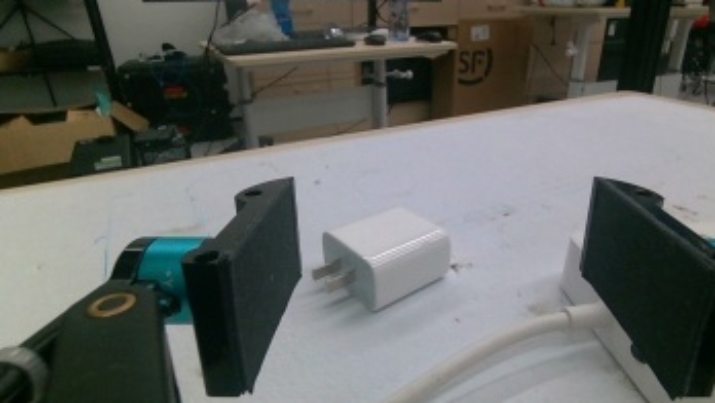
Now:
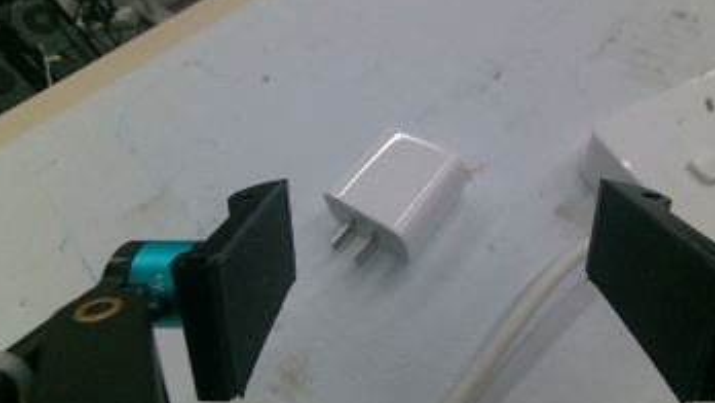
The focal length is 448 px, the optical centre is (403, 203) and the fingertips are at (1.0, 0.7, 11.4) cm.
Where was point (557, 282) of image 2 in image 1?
[512, 343]
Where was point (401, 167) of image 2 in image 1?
[394, 225]
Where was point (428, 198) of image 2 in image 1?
[408, 250]
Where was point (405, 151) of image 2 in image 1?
[402, 217]
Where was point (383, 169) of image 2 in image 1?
[378, 223]
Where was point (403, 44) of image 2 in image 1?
[436, 183]
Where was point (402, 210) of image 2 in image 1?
[383, 250]
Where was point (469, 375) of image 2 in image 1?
out of view
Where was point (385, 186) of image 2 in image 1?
[375, 233]
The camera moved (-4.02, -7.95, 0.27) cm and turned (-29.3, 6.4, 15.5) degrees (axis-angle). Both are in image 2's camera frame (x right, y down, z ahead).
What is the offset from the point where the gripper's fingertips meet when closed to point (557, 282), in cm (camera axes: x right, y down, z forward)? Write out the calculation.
In image 1: (512, 343)
Lens distortion: small
Corrected for the turn = (512, 343) rotated by (29.3, -6.4, -15.5) degrees = (460, 84)
Parallax in y = 84 - 282 = -198 px
Pixels from centre = 84 - 203 = -119 px
Depth = (focal length * move down - pixels from centre * move ahead) / parallax = (448 * (-7.95) - (-119) * 0.27) / (-198) = (-3561.6 - (-32.13)) / (-198) = -3529.47 / (-198) = 17.8 cm
Right of the camera = (x - centre x) * depth / focal length = (557 - 403) * 17.8 / 448 = 6.1 cm
Down from the camera = (y - centre y) * depth / focal length = (282 - 203) * 17.8 / 448 = 3.1 cm
From the fingertips = (right, down, depth) - fingertips = (6.1, 3.1, 17.8) - (1.0, 0.7, 11.4) = (5.1, 2.4, 6.4) cm
Between the fingers? no
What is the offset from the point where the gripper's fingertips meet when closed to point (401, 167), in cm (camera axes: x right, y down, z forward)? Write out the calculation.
In image 1: (394, 225)
Lens distortion: small
Corrected for the turn = (394, 225) rotated by (29.3, -6.4, -15.5) degrees = (312, -9)
Parallax in y = -9 - 167 = -176 px
Pixels from centre = -9 - 203 = -212 px
Depth = (focal length * move down - pixels from centre * move ahead) / parallax = (448 * (-7.95) - (-212) * 0.27) / (-176) = (-3561.6 - (-57.24)) / (-176) = -3504.36 / (-176) = 19.9 cm
Right of the camera = (x - centre x) * depth / focal length = (401 - 403) * 19.9 / 448 = -0.1 cm
Down from the camera = (y - centre y) * depth / focal length = (167 - 203) * 19.9 / 448 = -1.6 cm
From the fingertips = (right, down, depth) - fingertips = (-0.1, -1.6, 19.9) - (1.0, 0.7, 11.4) = (-1.1, -2.3, 8.5) cm
Between the fingers? no
